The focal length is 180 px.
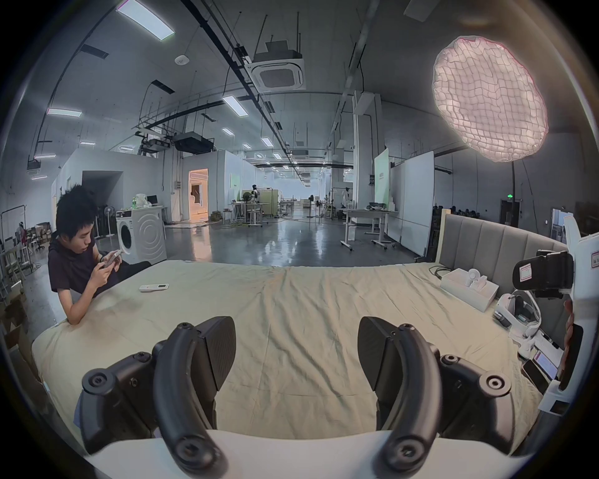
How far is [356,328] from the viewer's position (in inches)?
19.60

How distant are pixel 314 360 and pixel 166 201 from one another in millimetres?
8154

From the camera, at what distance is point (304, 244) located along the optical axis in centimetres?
364.0

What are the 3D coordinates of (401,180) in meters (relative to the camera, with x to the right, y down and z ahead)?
(2.220, -1.319, 3.322)

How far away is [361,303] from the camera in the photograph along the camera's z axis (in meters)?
0.64

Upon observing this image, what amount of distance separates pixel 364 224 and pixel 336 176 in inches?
99.42

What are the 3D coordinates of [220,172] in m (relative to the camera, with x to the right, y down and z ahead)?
(-3.245, -2.795, 6.502)

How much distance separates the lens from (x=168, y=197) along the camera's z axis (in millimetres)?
5945

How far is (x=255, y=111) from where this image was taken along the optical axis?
5.17 metres

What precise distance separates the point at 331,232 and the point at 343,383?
15.346 feet

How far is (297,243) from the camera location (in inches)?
145.84

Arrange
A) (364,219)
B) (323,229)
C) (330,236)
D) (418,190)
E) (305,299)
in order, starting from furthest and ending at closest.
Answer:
(364,219), (323,229), (330,236), (418,190), (305,299)

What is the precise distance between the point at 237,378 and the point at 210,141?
26.659 feet

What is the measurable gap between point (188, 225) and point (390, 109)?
29.252 feet

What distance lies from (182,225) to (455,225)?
720.1cm

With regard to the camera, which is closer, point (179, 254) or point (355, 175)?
point (179, 254)

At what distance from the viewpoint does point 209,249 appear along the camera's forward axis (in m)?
3.27

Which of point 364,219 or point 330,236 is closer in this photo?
point 330,236

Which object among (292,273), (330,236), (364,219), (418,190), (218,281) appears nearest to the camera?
(218,281)

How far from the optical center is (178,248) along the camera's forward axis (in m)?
3.22

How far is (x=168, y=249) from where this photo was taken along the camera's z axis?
10.220 ft

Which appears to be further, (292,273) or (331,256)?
(331,256)

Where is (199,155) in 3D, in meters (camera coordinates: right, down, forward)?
(-4.343, -3.680, 6.346)
